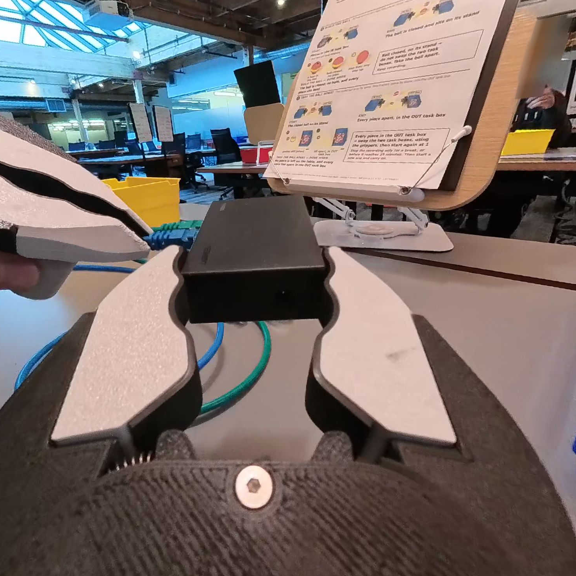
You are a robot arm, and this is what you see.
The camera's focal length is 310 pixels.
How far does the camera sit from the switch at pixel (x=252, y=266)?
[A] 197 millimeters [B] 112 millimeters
B
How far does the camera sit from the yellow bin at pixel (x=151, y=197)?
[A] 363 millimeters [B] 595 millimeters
B
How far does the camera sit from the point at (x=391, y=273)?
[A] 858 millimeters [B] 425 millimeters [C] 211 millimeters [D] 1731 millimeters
B
